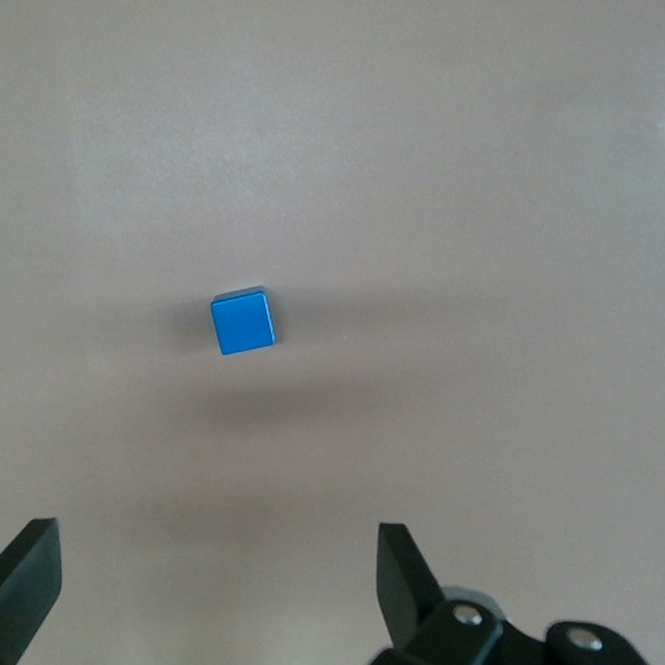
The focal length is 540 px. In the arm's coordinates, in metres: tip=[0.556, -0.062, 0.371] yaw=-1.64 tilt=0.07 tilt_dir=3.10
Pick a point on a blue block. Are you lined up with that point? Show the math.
Blue block: pixel (242, 315)
Where the gripper would land: (242, 338)
Gap right in the image ≈ 0.000 m
Gap up in the image ≈ 0.021 m
Image right, in the arm's axes = (cos(yaw), sin(yaw)) = (cos(-1.64), sin(-1.64)) = (-0.069, -0.998)
Image up, in the arm's axes = (-sin(yaw), cos(yaw)) = (0.998, -0.069)
Move = gap right × image right + gap up × image up = 0.000 × (-0.069, -0.998) + 0.021 × (0.998, -0.069) = (0.021, -0.001) m
Target = tip + move = (0.556, -0.062) + (0.021, -0.001) = (0.577, -0.063) m
Length of the move = √(0.021² + (-0.001)²) = 0.021 m
Lined up (within 0.02 m)? 0.021 ≥ 0.02, so no
